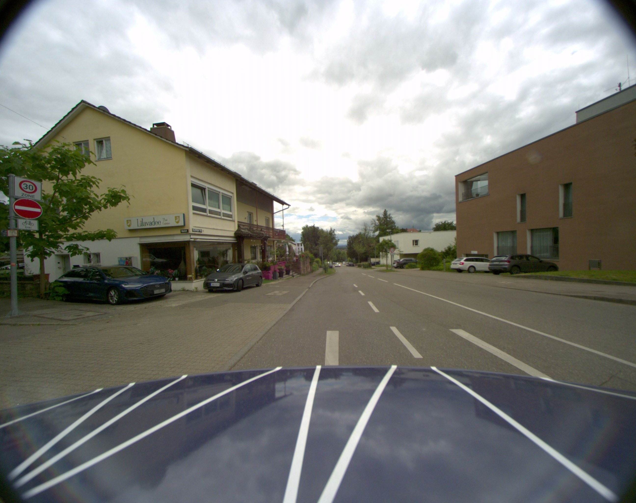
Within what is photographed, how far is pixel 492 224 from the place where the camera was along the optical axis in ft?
74.8

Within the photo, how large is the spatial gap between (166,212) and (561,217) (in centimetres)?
2704

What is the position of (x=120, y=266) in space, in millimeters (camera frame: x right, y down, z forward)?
(-10356, 669, 11660)

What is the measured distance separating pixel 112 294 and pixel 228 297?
4.01m

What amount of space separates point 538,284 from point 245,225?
20.0 m

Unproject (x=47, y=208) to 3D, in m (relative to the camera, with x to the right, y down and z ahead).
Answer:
(-9.91, -1.67, 8.14)

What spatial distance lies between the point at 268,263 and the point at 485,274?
19.0 meters

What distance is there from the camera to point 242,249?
1549 cm

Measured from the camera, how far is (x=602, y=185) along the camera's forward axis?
48.6ft

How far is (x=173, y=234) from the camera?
37.0 ft

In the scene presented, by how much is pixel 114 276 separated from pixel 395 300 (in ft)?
39.0

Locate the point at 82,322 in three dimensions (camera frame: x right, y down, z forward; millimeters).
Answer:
(-6562, 1891, 6176)

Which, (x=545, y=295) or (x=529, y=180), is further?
(x=529, y=180)

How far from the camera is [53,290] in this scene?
28.8 feet

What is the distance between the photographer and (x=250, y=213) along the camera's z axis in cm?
2071

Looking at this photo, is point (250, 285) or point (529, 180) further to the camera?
point (529, 180)

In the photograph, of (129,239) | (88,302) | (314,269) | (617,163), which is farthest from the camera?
(314,269)

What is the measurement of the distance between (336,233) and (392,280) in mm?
16051

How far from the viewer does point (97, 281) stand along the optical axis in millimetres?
8346

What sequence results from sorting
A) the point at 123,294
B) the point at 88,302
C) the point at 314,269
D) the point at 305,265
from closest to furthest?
the point at 123,294 → the point at 88,302 → the point at 305,265 → the point at 314,269

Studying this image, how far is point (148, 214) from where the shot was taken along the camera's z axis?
11.5m

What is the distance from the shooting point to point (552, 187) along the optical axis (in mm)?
17590
